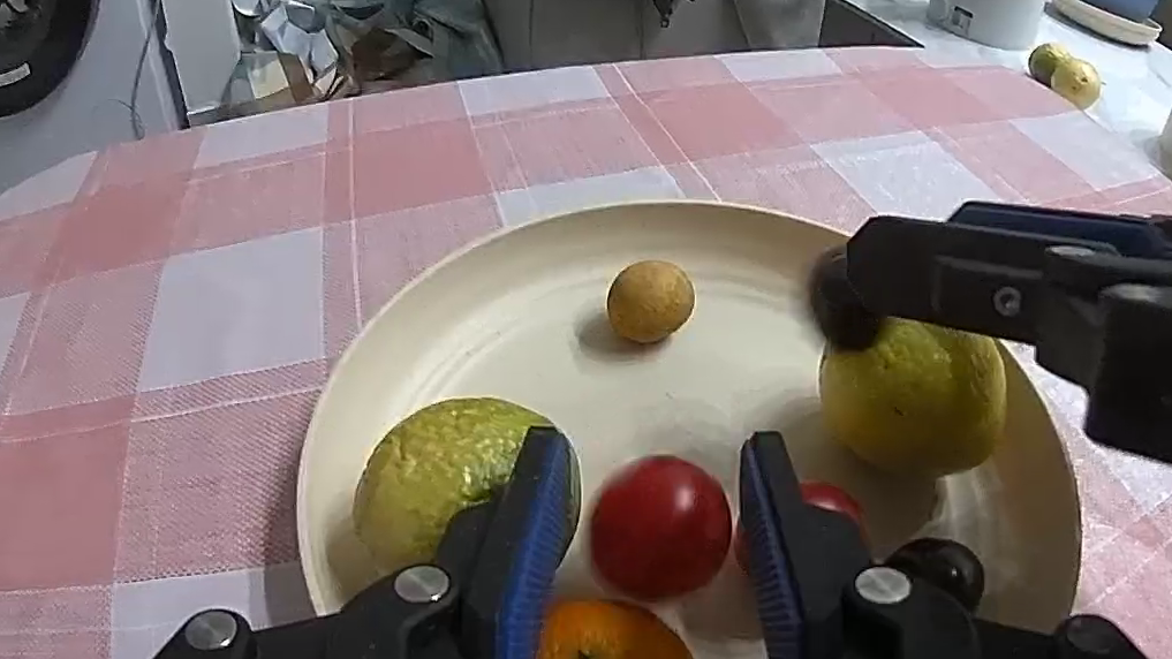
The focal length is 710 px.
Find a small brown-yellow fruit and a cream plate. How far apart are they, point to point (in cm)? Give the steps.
Small brown-yellow fruit: at (652, 295), depth: about 20.9 cm
Cream plate: at (505, 316), depth: about 21.6 cm
Offset in the image plane: about 4.6 cm
Depth offset = 21.6 - 20.9 = 0.7 cm
Total distance = sqrt(offset in the image plane^2 + depth offset^2) = sqrt(4.6^2 + 0.7^2) = 4.7 cm
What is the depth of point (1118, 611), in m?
0.150
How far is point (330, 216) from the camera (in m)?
0.270
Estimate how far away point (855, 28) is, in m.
0.812
